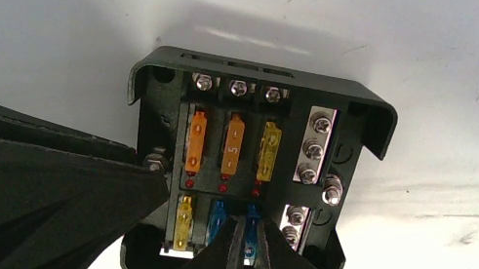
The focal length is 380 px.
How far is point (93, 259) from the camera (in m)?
0.117
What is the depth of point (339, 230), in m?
0.189
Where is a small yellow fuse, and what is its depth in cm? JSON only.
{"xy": [270, 139], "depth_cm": 13.3}
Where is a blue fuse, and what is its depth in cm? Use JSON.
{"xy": [219, 214], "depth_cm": 14.5}
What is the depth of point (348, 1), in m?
0.142
